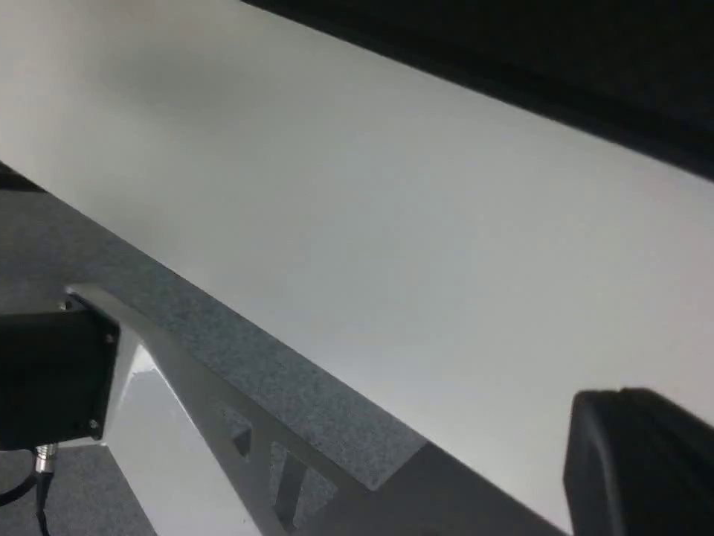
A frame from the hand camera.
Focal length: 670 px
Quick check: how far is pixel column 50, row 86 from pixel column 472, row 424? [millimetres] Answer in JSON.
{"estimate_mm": 577}
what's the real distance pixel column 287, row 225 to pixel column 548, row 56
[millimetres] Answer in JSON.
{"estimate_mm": 191}
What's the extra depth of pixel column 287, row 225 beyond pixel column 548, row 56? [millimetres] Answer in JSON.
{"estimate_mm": 125}
